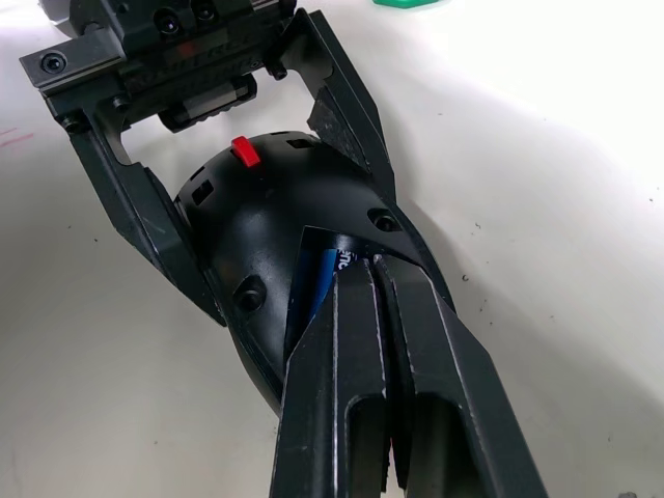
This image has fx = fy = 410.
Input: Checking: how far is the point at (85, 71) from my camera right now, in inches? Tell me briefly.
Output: Relative to the camera, the point at (85, 71) sits at a depth of 4.3 inches.
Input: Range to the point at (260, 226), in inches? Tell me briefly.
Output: The estimated depth of the point at (260, 226) from the camera is 4.5 inches.
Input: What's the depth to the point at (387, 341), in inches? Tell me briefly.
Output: From the lens, the point at (387, 341) is about 2.7 inches away.
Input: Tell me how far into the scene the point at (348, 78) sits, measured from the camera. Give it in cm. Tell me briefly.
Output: The range from the camera to the point at (348, 78) is 13.5 centimetres.
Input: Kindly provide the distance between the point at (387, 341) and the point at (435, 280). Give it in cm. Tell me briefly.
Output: The distance separating the point at (387, 341) and the point at (435, 280) is roughly 4.8 centimetres.
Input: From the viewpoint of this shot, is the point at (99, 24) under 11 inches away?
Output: Yes
